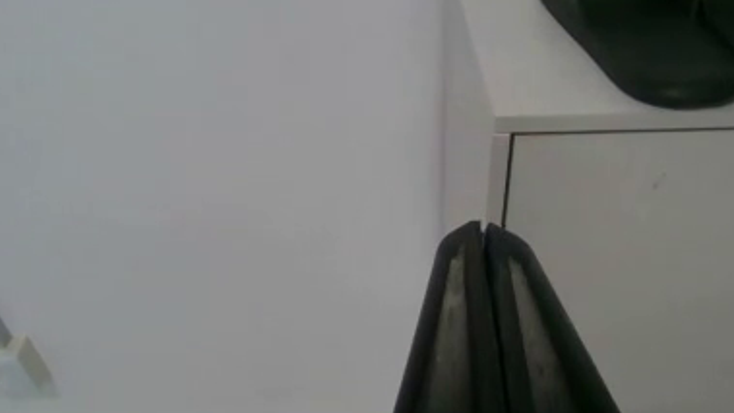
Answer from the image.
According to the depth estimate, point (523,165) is 27.9cm from the camera.
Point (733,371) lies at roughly 37.3cm from the camera.
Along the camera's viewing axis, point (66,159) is 56.9cm out.
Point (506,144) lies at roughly 27.3cm from the camera.
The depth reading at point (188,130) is 55.2cm.
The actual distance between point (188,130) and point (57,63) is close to 10.4cm.
